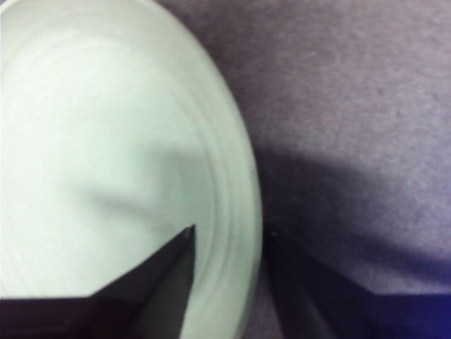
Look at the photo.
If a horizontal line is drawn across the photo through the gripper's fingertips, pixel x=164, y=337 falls below it.
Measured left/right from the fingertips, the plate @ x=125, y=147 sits 4.8cm left.
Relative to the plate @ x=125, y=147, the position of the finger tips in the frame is lower.
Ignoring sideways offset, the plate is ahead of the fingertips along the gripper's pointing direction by 2.5cm.
